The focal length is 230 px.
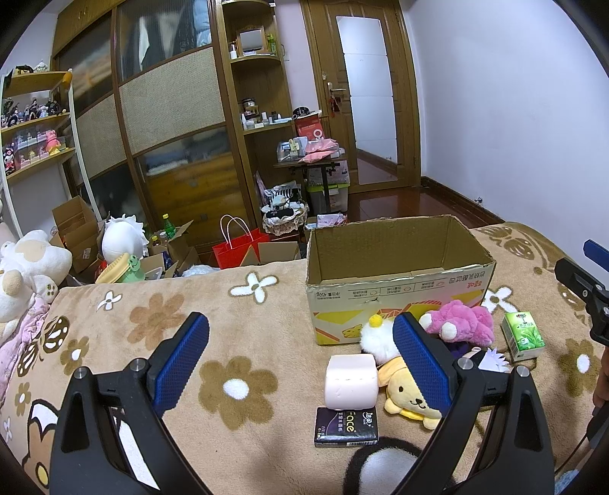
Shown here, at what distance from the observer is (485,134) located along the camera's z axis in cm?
105.5

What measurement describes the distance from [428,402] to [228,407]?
0.839 ft

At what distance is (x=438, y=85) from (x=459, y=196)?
941mm

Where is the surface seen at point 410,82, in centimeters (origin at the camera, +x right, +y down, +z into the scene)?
(95.6, -146.7, 151.3)

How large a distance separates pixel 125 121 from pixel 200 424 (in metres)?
1.538

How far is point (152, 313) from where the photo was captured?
1.313 feet

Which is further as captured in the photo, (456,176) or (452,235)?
(456,176)

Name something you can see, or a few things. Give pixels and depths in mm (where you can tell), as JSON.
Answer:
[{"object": "white fluffy plush", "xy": [376, 336], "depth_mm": 246}, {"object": "empty cardboard box", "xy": [400, 274]}, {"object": "black tissue pack", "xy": [345, 425], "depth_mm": 184}, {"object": "green tissue pack", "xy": [523, 335]}, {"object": "pale pink tissue pack", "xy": [350, 380], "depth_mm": 190}, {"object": "yellow dog plush", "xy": [407, 396], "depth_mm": 184}]

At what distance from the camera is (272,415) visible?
0.223 metres

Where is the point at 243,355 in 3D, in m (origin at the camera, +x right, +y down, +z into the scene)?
(-0.084, 0.153, 0.308)

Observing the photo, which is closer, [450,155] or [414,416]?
[414,416]

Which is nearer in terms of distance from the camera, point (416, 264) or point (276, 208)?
point (416, 264)

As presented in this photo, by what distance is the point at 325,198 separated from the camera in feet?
4.472

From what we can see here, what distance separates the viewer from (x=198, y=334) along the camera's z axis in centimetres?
9.2

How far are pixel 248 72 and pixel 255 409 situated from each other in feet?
5.258

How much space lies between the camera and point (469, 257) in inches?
11.21

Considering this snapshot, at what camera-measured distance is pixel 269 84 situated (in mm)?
1205

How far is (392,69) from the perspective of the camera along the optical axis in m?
1.459
